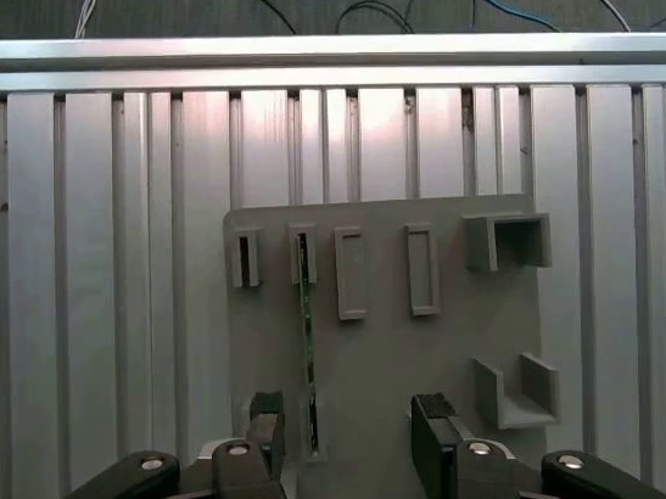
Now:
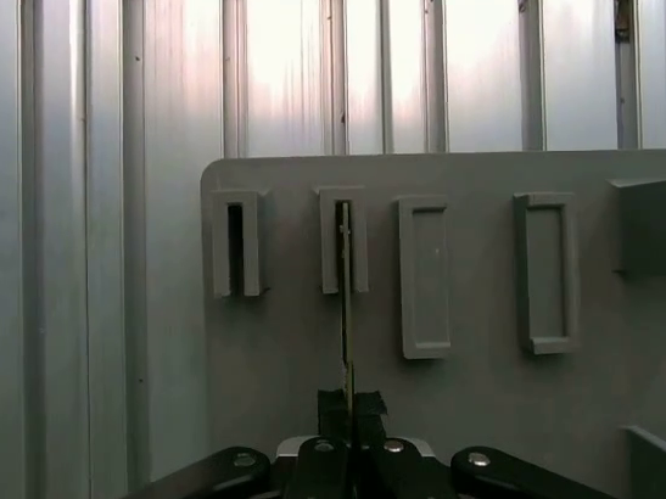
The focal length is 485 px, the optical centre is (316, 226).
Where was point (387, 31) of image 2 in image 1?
[327, 128]
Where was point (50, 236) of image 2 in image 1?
[129, 253]
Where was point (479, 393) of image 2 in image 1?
[383, 340]
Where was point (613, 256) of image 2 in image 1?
[460, 258]
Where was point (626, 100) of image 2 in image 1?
[470, 166]
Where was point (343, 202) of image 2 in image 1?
[302, 235]
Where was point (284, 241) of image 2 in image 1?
[268, 253]
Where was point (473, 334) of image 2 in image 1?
[379, 305]
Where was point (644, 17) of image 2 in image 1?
[479, 117]
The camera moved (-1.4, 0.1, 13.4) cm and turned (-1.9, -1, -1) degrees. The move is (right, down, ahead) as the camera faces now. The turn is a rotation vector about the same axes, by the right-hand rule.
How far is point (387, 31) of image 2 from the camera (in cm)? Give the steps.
Same point in image 1: (327, 128)
Lens distortion: small
Corrected for the turn = (327, 128) rotated by (1.9, 1, 1) degrees = (337, 111)
Shift in y = 111 - 31 = 80 px
Pixels from centre = 111 - 226 = -115 px
Depth = (focal length * move down - pixels from centre * move ahead) / shift = (485 * 0.1 - (-115) * 13.4) / 80 = (48.5 - (-1541)) / 80 = 1589.5 / 80 = 19.9 cm
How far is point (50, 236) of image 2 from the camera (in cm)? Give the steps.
Same point in image 1: (129, 253)
Lens distortion: small
Corrected for the turn = (129, 253) rotated by (1.9, 1, 1) degrees = (139, 234)
Shift in x = 139 - 50 = 89 px
Pixels from centre = 139 - 316 = -177 px
Depth = (focal length * move right - pixels from centre * move ahead) / shift = (485 * (-1.4) - (-177) * 13.4) / 89 = (-679 - (-2371.8)) / 89 = 1692.8 / 89 = 19.0 cm
